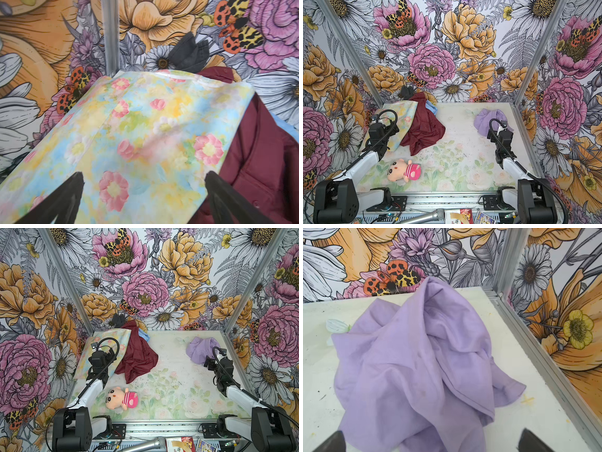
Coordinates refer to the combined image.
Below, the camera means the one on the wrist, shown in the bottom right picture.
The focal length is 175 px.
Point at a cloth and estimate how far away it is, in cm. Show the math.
Pixel: (416, 369)
Edges: (354, 446), (489, 335)
Size in the image = √((489 − 354)² + (446 − 335)²) = 175 px
Physical size ≈ 21.6 cm
Distance = focal length × physical size ÷ size in the image = 175 × 21.6 ÷ 175 = 21.6 cm
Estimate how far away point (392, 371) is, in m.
0.221
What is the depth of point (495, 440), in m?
0.231
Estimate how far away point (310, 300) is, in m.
0.466
